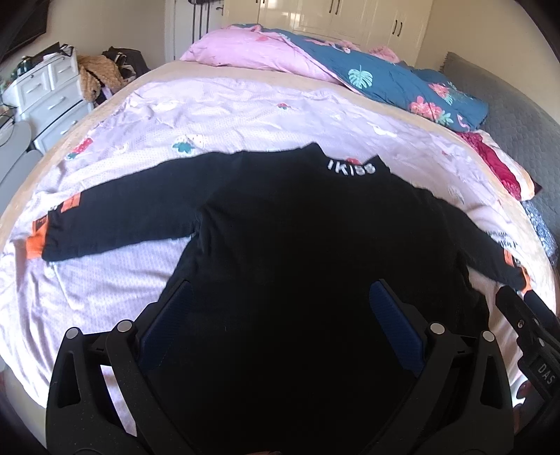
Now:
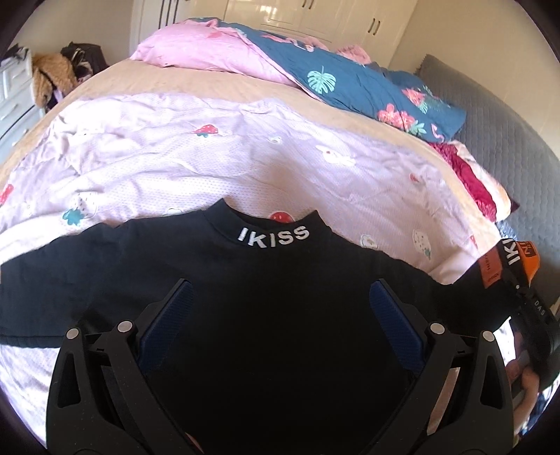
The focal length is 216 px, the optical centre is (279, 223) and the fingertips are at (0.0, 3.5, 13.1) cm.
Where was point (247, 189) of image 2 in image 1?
[326, 142]
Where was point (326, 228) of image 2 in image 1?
[386, 168]
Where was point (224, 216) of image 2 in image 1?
[317, 152]
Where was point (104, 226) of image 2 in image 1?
[218, 153]
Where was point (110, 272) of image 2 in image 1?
[227, 180]
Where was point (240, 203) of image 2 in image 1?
[323, 149]
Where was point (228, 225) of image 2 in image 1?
[320, 158]
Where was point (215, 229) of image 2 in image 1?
[311, 159]
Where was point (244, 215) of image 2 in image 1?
[327, 156]
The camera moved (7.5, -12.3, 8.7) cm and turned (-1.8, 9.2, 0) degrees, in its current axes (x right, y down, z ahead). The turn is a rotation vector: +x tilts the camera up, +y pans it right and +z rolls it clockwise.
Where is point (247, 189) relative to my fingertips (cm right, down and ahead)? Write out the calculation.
Same point in image 1: (326, 142)
Lens distortion: too large to triangulate
Depth ≈ 31.9 cm
Right of the camera ≈ -4.9 cm
Down from the camera ≈ -5.0 cm
Offset = (right, down, depth) - fingertips = (-4.9, -5.0, 31.9) - (0.0, 3.5, 13.1) = (-4.9, -8.5, 18.8) cm
Between the fingers? no
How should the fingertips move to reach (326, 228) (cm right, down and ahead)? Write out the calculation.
Same point in image 1: (386, 168)
Lens distortion: too large to triangulate
Depth ≈ 29.8 cm
Right of the camera = (x - centre x) * depth / focal length = (326 - 279) * 29.8 / 216 = 6.5 cm
Down from the camera = (y - centre y) * depth / focal length = (228 - 223) * 29.8 / 216 = 0.7 cm
Offset = (right, down, depth) - fingertips = (6.5, 0.7, 29.8) - (0.0, 3.5, 13.1) = (6.5, -2.8, 16.7) cm
Between the fingers? no
